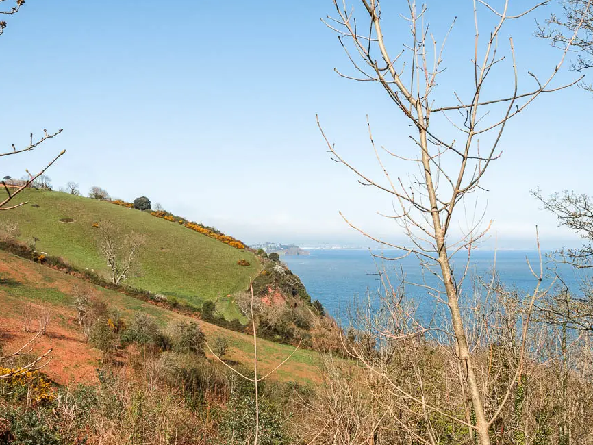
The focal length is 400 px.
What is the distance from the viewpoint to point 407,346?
7071 millimetres

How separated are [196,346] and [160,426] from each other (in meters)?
14.5

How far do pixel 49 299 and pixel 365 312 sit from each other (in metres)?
23.5

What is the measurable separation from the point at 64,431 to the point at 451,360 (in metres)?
9.28

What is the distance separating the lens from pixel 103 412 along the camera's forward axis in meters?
10.4

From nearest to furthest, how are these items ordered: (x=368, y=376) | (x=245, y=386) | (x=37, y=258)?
(x=368, y=376)
(x=245, y=386)
(x=37, y=258)

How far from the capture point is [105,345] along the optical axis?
1991cm

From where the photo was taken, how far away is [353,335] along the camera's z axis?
10577mm

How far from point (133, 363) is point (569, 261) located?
1894 cm

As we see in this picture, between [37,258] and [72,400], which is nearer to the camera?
[72,400]

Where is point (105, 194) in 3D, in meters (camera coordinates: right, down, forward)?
(-36.22, -5.26, 76.04)

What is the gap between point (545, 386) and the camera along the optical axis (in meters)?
10.3

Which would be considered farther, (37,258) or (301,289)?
(301,289)

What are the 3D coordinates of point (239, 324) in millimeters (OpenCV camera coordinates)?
(-5064, 9081, 35479)

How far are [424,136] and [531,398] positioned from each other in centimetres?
902

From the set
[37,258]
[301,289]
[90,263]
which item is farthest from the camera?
[301,289]

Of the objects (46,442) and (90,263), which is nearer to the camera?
(46,442)

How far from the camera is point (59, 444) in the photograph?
9163 mm

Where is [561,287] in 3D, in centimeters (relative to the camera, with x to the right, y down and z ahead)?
(599, 148, 901)

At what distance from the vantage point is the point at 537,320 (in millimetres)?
7489

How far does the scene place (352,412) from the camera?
7.90 meters

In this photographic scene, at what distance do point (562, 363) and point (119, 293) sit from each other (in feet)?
104

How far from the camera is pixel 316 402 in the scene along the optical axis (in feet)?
45.5
